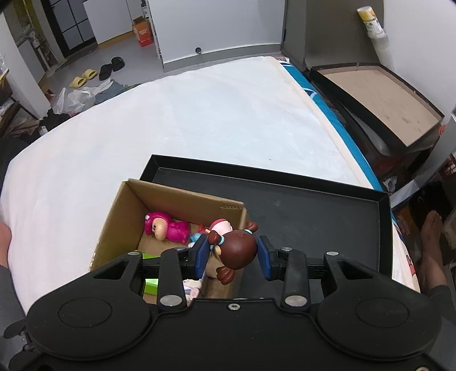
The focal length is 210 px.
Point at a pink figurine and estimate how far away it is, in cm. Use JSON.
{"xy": [159, 223], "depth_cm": 26.5}
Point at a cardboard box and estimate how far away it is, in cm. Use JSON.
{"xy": [122, 235], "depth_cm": 24.0}
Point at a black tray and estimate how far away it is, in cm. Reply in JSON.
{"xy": [315, 217], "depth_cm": 30.8}
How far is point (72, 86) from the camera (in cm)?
132.2
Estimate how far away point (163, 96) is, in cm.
46.7
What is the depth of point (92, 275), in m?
0.06
